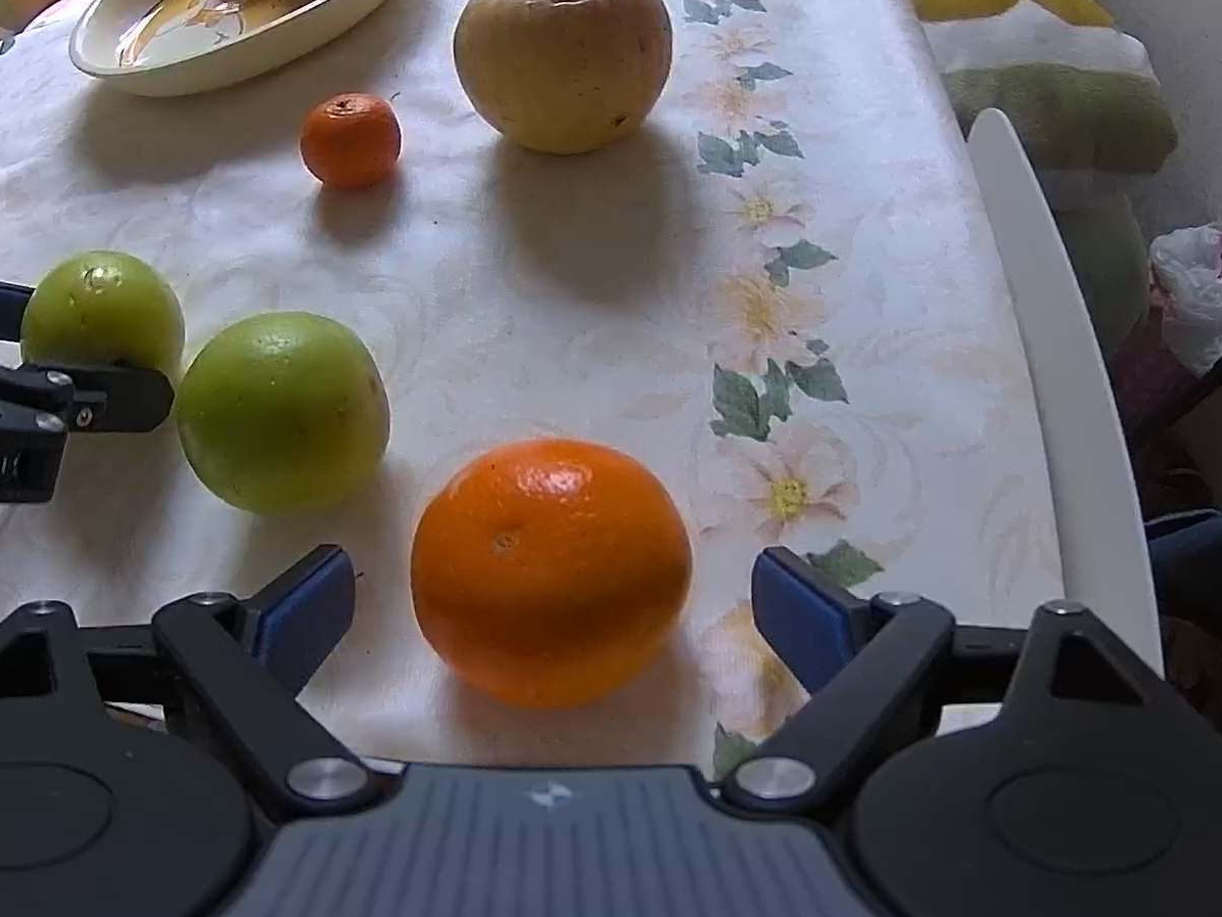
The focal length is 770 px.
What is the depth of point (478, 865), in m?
0.047
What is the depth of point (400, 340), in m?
0.217
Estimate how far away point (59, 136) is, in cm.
31.2
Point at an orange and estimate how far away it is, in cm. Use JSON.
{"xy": [551, 558], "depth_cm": 12.0}
